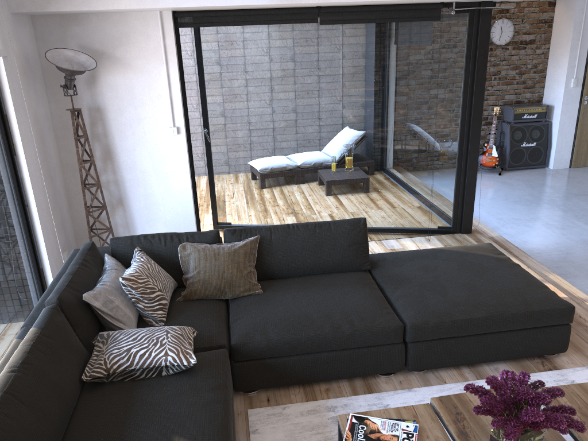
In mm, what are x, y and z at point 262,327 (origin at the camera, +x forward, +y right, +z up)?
(2773, -170, -541)

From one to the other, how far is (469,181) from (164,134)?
276 cm

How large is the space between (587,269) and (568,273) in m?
0.21

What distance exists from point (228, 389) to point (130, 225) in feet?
7.68

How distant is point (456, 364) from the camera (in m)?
2.92

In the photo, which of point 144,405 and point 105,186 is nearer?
point 144,405

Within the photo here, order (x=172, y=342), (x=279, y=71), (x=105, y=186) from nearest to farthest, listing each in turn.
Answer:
(x=172, y=342), (x=105, y=186), (x=279, y=71)

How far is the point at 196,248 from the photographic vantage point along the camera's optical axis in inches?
124

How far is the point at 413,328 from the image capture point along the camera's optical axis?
279cm

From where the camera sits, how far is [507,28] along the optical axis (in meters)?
7.32

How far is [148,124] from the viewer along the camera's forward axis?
402cm

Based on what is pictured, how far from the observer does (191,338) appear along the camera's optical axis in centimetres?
259

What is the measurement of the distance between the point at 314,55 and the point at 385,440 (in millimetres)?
3511

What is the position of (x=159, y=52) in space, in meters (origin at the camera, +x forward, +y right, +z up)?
(3.86, -1.02, 1.33)

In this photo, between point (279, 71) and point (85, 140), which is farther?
point (279, 71)

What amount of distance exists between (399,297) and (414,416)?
3.36 feet

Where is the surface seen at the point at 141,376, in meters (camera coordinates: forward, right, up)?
(2.36, -0.71, -0.69)

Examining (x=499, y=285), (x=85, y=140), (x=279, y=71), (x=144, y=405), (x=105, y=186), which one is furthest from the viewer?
(x=279, y=71)

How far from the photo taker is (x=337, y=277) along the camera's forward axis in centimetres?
331

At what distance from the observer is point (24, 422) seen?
182 cm

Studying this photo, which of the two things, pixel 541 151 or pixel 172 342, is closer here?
pixel 172 342

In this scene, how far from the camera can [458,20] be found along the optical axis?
4287mm

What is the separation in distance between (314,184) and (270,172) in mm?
445
